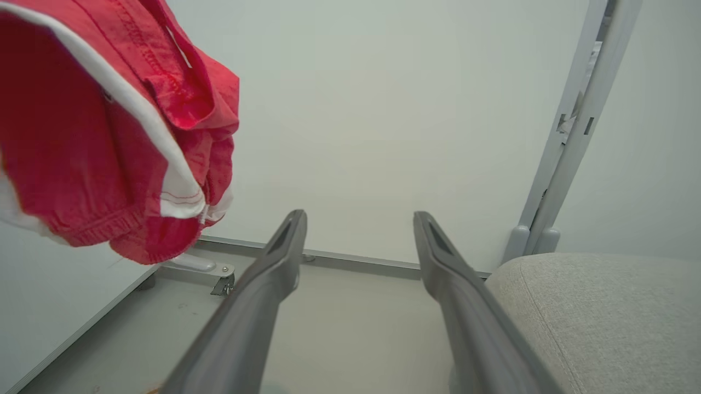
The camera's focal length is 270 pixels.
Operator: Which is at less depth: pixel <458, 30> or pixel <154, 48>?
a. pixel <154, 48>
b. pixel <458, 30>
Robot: a
